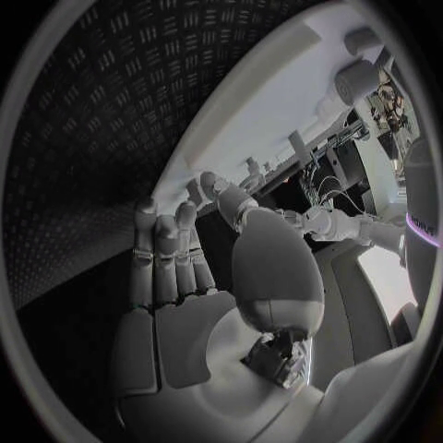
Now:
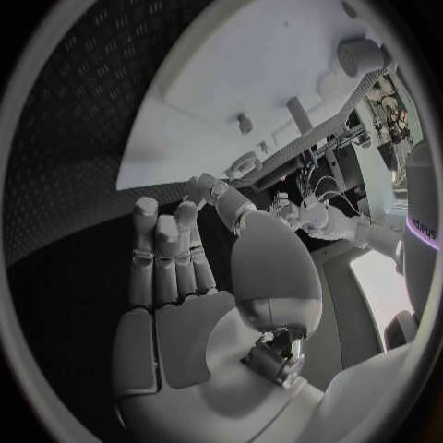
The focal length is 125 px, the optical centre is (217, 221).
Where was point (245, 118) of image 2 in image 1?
[253, 161]
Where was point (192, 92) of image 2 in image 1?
[213, 158]
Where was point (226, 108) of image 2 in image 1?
[238, 157]
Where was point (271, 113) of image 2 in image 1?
[274, 146]
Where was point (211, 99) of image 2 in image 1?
[227, 156]
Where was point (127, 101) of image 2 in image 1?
[155, 164]
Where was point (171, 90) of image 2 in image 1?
[197, 161]
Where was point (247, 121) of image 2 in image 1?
[255, 164]
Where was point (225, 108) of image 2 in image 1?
[237, 158]
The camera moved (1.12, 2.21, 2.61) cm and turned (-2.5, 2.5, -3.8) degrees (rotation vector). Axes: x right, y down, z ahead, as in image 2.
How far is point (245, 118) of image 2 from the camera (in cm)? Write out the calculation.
Match in image 1: (253, 161)
Lens distortion: too large to triangulate
Depth ≈ 10.2 cm
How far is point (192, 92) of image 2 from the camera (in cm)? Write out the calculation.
Match in image 1: (213, 158)
Lens distortion: too large to triangulate
Depth ≈ 6.1 cm
